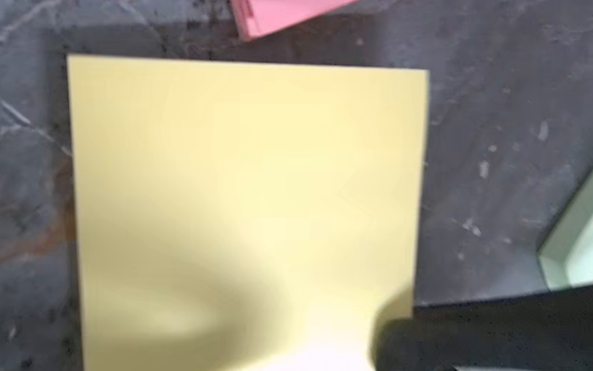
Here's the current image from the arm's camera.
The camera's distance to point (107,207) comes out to 0.089 metres.
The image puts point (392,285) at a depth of 0.118 metres.
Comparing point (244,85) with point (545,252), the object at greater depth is point (545,252).
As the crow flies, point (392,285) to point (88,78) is 0.080 metres.
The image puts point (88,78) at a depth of 0.084 metres.
